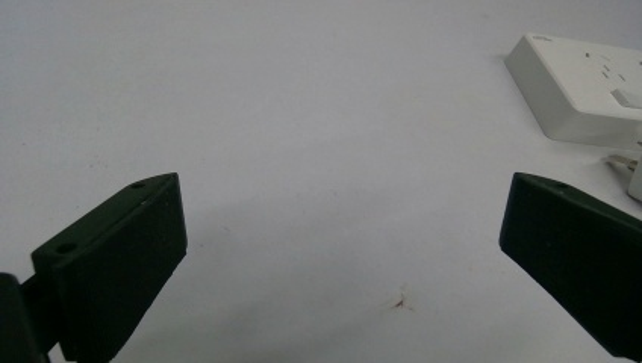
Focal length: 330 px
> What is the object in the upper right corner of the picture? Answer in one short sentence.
It is a white power strip.
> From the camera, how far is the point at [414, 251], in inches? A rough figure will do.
6 inches.
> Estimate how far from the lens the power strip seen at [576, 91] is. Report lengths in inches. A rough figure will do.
Roughly 8 inches.
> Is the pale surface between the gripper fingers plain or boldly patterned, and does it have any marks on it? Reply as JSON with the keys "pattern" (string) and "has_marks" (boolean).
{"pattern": "plain", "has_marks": true}
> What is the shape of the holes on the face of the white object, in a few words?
Small narrow slots
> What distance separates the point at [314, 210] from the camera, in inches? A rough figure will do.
Close to 6 inches.
